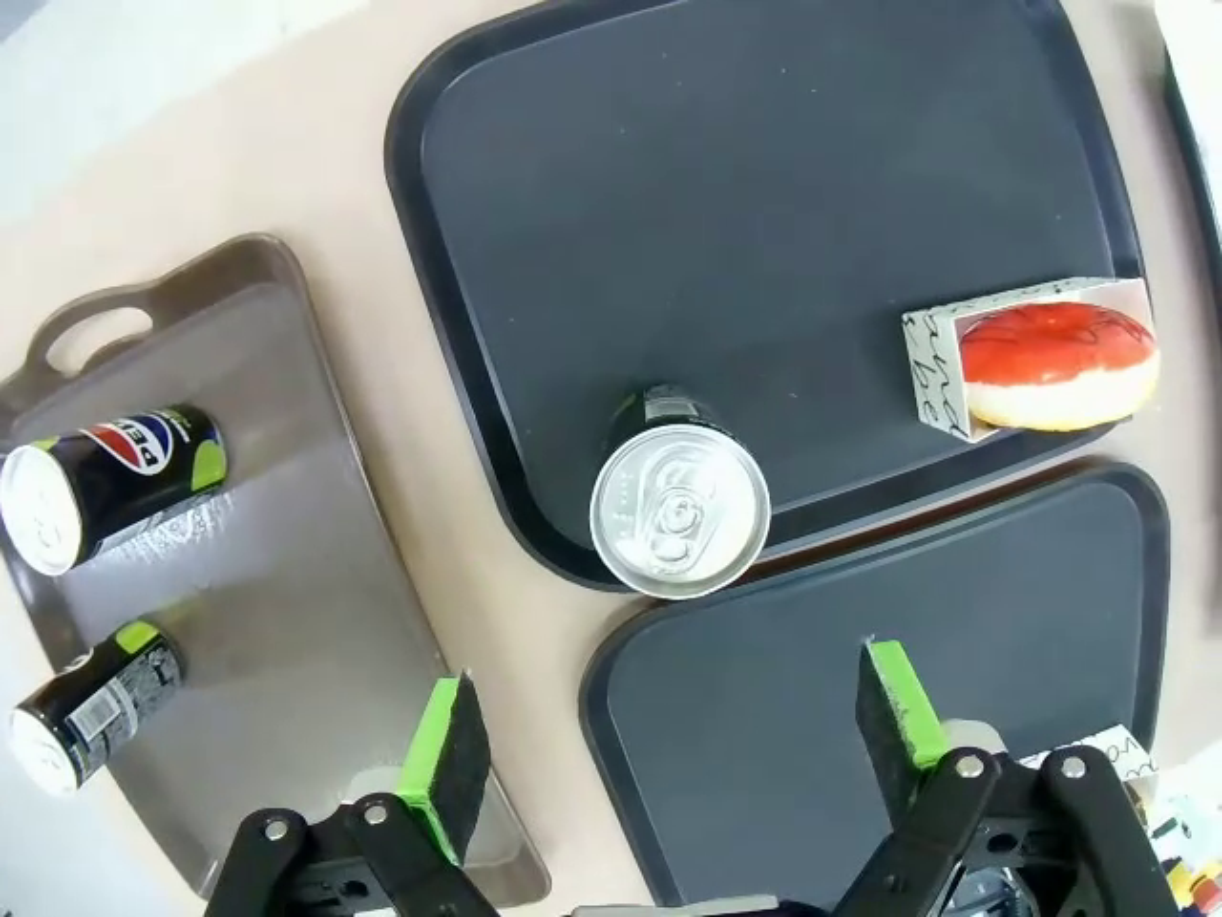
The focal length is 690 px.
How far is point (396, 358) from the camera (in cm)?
30.4
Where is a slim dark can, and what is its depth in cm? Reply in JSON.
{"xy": [678, 507], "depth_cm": 19.3}
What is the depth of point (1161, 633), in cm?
31.7
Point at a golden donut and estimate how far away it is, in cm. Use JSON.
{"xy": [1054, 365], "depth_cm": 21.0}
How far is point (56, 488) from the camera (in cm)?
19.7
